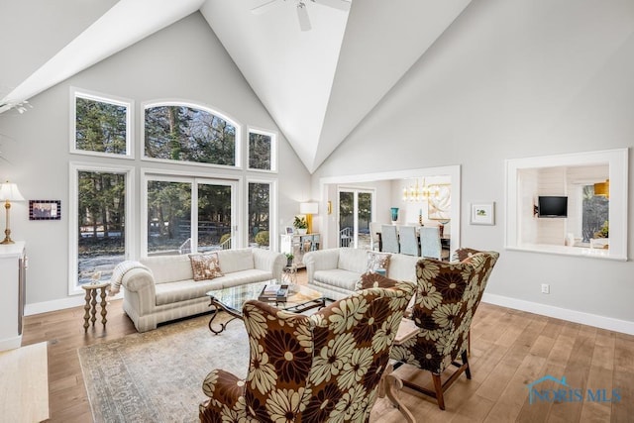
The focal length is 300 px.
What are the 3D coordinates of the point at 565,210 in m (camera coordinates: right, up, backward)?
(4.13, 0.02, -5.02)

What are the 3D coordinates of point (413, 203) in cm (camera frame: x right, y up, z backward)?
(305, 25, -953)

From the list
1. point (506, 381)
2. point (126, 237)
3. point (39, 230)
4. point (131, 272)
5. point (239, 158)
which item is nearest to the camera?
point (506, 381)

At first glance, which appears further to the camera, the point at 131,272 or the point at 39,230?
the point at 39,230

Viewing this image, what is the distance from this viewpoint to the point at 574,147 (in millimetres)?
3930

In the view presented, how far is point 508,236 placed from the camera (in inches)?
177

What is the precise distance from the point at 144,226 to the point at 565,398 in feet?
18.6

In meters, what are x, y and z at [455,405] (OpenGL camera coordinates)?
(1.03, -1.45, -2.26)

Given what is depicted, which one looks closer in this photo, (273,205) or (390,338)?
(390,338)

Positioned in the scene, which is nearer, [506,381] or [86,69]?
[506,381]

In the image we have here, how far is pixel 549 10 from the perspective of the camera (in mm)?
4027

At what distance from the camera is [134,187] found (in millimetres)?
4930

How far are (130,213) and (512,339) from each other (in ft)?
18.5

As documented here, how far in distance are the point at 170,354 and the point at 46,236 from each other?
281 centimetres

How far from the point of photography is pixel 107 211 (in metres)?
4.80

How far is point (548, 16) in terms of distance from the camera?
159 inches

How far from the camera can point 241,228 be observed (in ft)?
20.5

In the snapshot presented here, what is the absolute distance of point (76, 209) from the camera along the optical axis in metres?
4.46

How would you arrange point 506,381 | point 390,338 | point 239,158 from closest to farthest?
1. point 390,338
2. point 506,381
3. point 239,158

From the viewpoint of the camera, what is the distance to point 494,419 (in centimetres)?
211

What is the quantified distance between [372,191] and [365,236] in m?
1.40

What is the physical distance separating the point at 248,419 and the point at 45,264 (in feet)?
14.8

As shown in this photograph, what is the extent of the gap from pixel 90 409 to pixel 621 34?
6499 mm
